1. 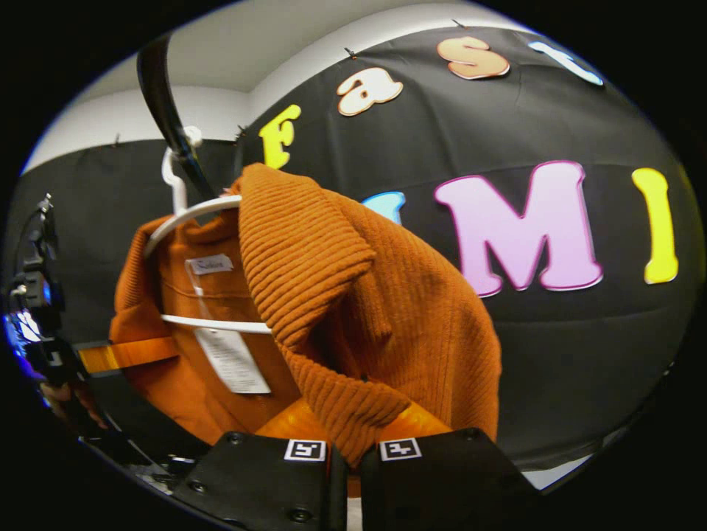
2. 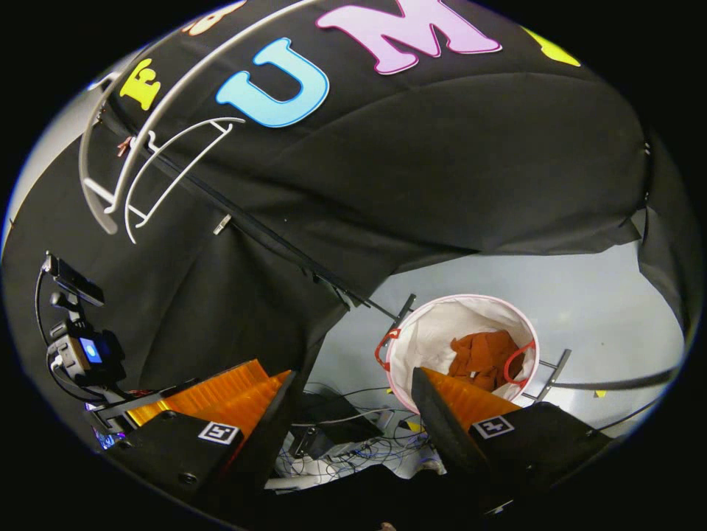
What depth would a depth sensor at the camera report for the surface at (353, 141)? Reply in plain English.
The z-distance from the camera to the surface at (353, 141) is 567 mm.
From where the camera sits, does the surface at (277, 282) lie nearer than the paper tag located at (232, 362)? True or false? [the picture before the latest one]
True
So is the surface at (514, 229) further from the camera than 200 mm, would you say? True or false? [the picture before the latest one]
True
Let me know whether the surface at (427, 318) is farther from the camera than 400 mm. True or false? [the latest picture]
True
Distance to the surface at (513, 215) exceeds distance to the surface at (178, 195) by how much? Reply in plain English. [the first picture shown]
Along the optical axis, the surface at (513, 215) is offset behind the surface at (178, 195) by 245 mm.
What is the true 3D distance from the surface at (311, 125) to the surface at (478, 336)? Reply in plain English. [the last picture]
The segment joining the surface at (311, 125) and the surface at (478, 336) has a length of 969 mm.
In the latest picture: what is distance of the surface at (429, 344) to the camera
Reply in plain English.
The estimated depth of the surface at (429, 344) from the camera is 766 mm.
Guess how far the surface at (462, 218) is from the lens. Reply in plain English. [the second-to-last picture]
The surface at (462, 218) has a depth from the camera of 443 mm.
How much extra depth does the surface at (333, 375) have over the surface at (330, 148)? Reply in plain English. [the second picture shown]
The difference in camera distance, the surface at (333, 375) minus the surface at (330, 148), is 715 mm.
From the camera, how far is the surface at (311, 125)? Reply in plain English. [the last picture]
From where the picture was taken, the surface at (311, 125) is about 526 mm away.
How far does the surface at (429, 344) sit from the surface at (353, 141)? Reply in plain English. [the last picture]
Measured in 3D, the distance from the surface at (353, 141) to the surface at (429, 344) is 780 mm.
